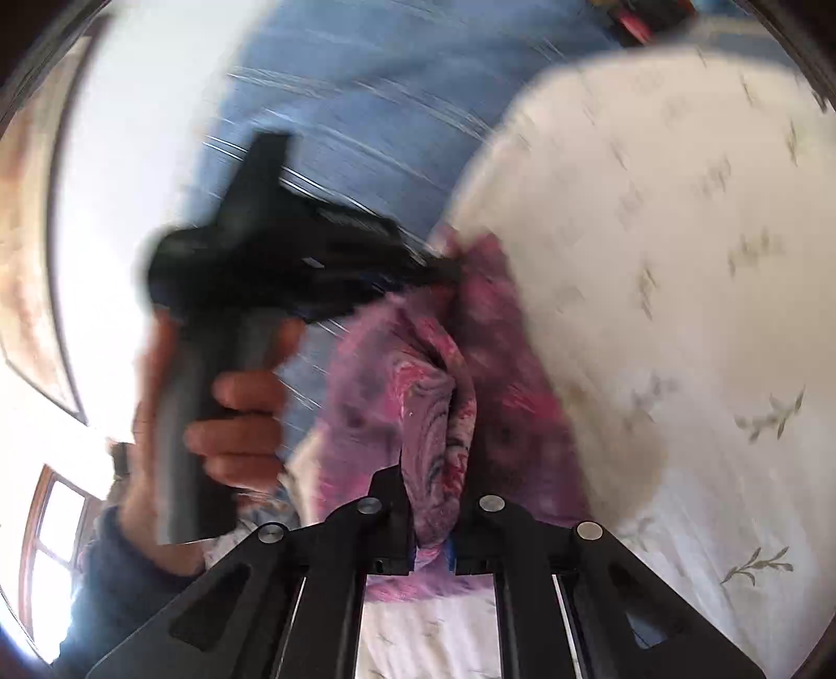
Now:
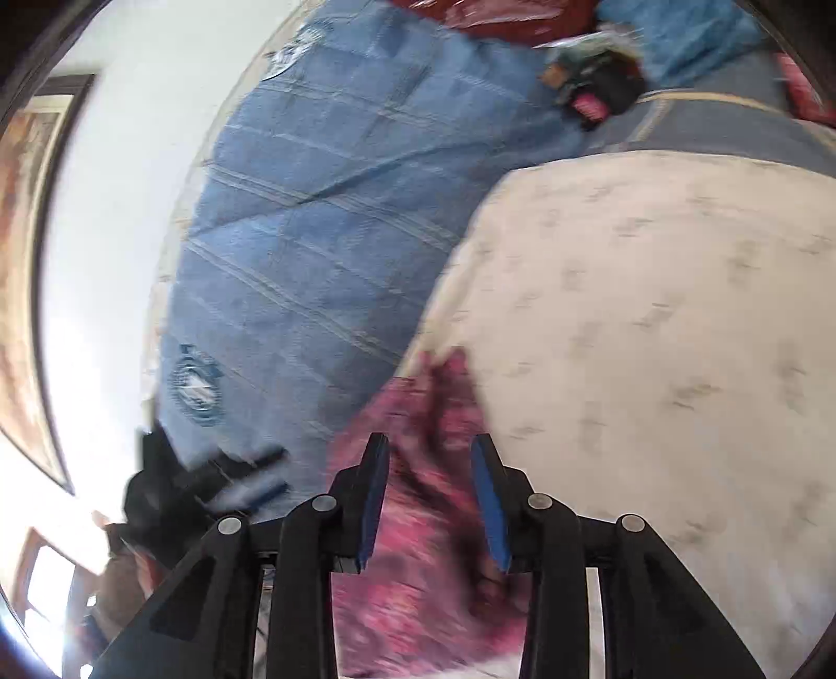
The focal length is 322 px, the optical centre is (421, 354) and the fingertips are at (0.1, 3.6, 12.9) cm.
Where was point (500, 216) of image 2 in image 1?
[541, 105]
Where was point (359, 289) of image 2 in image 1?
[387, 175]
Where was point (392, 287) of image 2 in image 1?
[421, 172]
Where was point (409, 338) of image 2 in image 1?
[438, 215]
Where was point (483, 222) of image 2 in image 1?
[521, 110]
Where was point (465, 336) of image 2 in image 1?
[498, 211]
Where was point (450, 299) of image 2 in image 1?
[482, 180]
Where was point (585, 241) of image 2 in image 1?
[632, 121]
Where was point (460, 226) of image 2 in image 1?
[496, 115]
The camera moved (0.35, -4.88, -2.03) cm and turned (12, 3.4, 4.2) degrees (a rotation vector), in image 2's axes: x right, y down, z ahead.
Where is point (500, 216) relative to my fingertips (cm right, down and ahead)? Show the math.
Match in image 1: (541, 105)
Lens distortion: too large to triangulate
Depth ≈ 29.5 cm
Right of the camera ≈ 7.9 cm
Down from the camera ≈ -13.9 cm
Offset = (right, down, depth) − fingertips = (7.9, -13.9, 29.5) − (0.1, 3.6, 12.9) = (7.8, -17.5, 16.6) cm
Between the fingers? no
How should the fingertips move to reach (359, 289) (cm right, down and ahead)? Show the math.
Match in image 1: (387, 175)
Lens distortion: too large to triangulate
Depth ≈ 36.1 cm
Right of the camera ≈ -7.1 cm
Down from the camera ≈ -7.5 cm
Offset = (right, down, depth) − fingertips = (-7.1, -7.5, 36.1) − (0.1, 3.6, 12.9) = (-7.2, -11.1, 23.2) cm
Between the fingers? no
